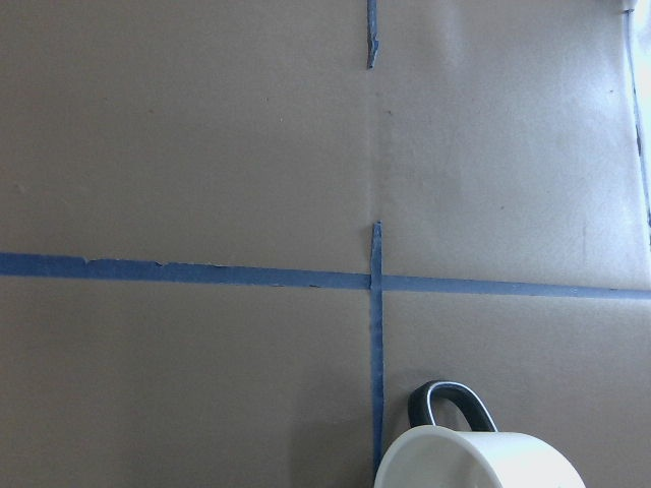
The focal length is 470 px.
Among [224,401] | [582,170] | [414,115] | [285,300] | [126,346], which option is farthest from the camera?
[582,170]

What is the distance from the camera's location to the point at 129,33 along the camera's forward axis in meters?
0.238

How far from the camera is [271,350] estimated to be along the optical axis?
0.846 feet

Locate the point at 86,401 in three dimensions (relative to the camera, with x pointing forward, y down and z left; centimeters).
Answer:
(20.6, 6.8, 10.4)

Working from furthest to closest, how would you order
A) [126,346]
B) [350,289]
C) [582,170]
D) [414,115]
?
[582,170] > [414,115] > [350,289] > [126,346]

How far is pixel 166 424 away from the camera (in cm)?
22.3

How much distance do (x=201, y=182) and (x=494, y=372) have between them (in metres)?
0.256

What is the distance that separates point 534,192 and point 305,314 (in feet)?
0.843

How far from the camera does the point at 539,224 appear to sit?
41.3 centimetres

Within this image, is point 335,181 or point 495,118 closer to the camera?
point 335,181

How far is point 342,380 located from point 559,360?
0.746 ft

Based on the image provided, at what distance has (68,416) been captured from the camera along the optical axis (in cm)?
20.2

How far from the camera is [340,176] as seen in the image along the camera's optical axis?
30.0 cm

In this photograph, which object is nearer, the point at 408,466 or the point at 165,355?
the point at 165,355

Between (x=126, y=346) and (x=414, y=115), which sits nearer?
(x=126, y=346)

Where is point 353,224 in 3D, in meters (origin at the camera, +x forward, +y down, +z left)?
(0.300, -0.014, -0.018)

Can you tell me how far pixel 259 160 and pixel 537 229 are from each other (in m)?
0.265

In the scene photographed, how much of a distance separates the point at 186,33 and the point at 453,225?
0.220 meters

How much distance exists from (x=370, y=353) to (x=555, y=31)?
393 millimetres

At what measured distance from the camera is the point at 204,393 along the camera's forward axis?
0.235m

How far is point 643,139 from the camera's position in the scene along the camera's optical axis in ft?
1.804

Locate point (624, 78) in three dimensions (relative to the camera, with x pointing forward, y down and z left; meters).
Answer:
(0.544, -0.194, -0.346)

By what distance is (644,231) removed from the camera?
1.709 feet
